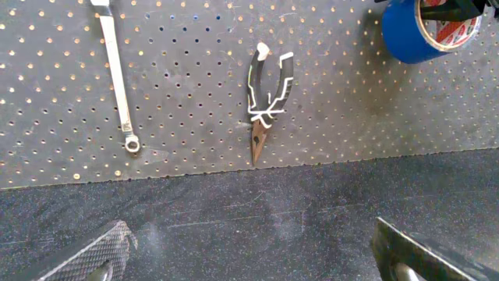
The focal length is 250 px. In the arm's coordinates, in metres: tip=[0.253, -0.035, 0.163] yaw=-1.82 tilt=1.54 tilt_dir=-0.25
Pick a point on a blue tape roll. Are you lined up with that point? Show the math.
Blue tape roll: pixel (422, 33)
Spot straight below the gripper: below the picture
Offset right in the picture ≈ 0.177 m
Offset up in the picture ≈ 0.245 m
Picture right, in the arm's axes = (cos(yaw), sin(yaw)) = (cos(-1.82), sin(-1.82)) = (-0.247, -0.969)
Picture up, in the arm's axes = (-sin(yaw), cos(yaw)) = (0.969, -0.247)
Move = offset right · picture right + offset up · picture up = 0.177 · (-0.247, -0.969) + 0.245 · (0.969, -0.247) = (0.194, -0.232) m
Goal = tip + move = (0.253, -0.035) + (0.194, -0.232) = (0.447, -0.267) m
Distance to move = √(0.194² + (-0.232)²) = 0.302 m
Lined up (within 0.02 m)? 0.302 ≥ 0.02, so no
